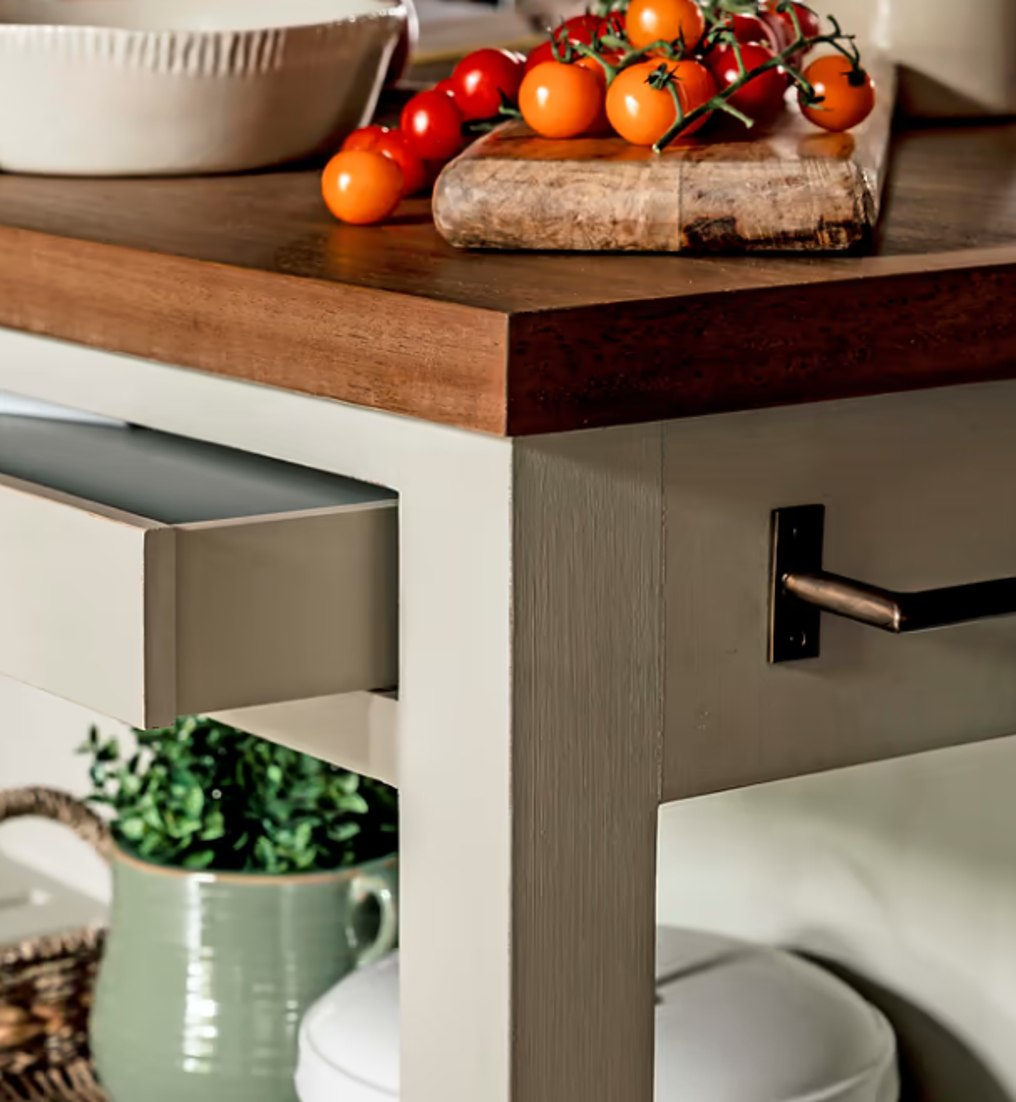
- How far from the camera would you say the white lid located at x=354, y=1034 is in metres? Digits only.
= 1.35
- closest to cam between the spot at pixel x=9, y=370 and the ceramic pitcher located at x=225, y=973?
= spot at pixel x=9, y=370
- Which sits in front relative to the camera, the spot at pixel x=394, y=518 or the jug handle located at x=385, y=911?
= spot at pixel x=394, y=518
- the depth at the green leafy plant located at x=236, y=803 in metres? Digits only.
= 1.56
